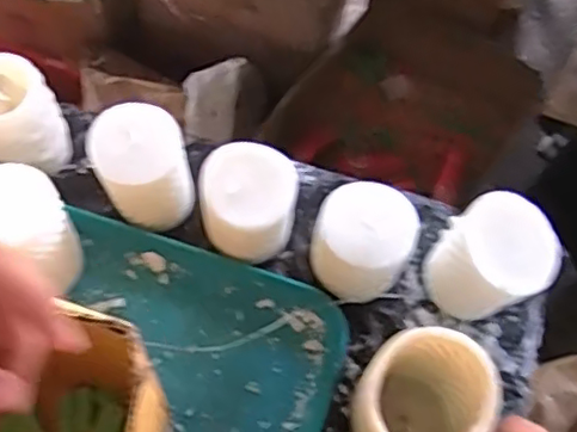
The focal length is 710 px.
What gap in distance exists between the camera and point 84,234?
58.0 cm

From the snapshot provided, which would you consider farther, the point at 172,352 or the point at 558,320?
the point at 558,320

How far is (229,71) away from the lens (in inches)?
46.01

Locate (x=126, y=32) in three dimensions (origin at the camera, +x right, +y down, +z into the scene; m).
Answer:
(-0.296, -0.334, 1.282)

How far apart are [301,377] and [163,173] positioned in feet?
0.619

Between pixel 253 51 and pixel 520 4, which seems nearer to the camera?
pixel 253 51

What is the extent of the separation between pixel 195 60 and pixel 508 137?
61.9 cm

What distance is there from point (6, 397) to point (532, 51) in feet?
5.004

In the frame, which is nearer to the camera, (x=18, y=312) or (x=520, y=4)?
(x=18, y=312)

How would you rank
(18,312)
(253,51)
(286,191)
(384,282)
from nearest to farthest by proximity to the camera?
(18,312), (286,191), (384,282), (253,51)

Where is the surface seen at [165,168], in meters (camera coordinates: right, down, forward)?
(-0.090, -0.035, 0.518)

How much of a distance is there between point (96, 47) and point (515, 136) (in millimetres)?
807

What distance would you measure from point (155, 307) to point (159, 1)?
2.666 ft

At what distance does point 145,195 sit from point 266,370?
0.164 metres

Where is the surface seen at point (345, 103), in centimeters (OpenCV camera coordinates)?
(11.2, -22.1, 139.6)

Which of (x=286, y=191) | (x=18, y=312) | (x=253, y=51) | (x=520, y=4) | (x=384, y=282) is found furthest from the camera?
(x=520, y=4)

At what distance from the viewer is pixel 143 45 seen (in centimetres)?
129.0

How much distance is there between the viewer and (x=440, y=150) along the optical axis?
142.1 centimetres

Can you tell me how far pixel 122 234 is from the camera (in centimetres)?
57.6

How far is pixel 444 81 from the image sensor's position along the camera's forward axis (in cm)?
134.4

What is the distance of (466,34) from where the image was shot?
4.193 ft

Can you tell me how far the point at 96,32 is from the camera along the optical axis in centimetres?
127.7

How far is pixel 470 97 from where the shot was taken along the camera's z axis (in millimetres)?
1354
